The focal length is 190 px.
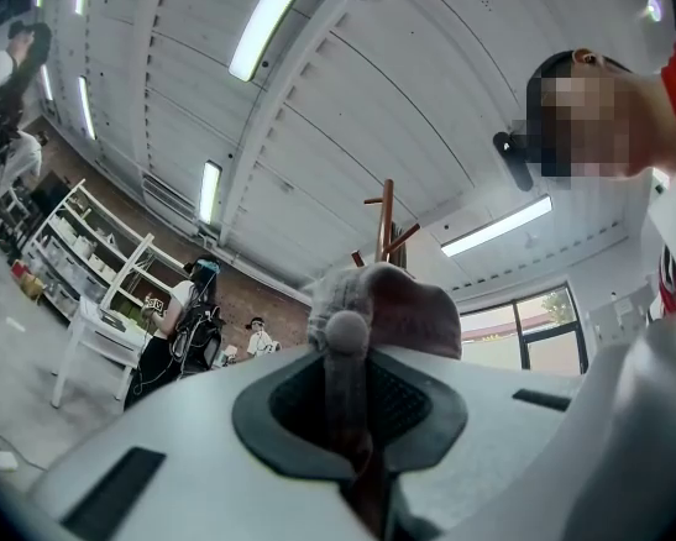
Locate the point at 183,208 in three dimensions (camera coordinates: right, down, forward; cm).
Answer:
(-263.3, -99.7, 254.7)

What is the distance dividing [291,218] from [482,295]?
3.17m

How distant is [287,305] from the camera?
3708 mm

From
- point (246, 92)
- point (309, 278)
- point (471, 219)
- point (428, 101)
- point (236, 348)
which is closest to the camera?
point (428, 101)

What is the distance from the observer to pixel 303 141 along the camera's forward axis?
56.69 inches

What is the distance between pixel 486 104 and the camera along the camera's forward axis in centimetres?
79.7

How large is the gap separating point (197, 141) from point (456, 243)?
10.048ft

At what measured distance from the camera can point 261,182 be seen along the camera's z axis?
1.95 metres

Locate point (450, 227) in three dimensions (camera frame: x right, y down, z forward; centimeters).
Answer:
(127.3, -46.6, 186.8)

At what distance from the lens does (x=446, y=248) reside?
169.2 cm

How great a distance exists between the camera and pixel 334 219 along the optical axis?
7.243 feet

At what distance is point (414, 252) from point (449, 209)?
2.945ft

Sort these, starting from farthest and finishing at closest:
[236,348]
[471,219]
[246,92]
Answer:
[236,348] → [471,219] → [246,92]

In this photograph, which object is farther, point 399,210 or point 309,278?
point 309,278

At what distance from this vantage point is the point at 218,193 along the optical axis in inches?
88.84

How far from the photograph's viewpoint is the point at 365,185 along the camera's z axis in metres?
1.71

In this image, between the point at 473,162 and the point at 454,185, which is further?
the point at 454,185

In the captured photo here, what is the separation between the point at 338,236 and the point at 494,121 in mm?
2083

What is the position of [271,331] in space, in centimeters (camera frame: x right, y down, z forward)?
(-123.7, 114.9, 333.3)

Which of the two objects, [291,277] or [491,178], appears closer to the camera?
[491,178]

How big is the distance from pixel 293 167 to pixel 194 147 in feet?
4.42

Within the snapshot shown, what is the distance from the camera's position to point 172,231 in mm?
2890

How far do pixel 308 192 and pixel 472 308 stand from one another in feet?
10.28
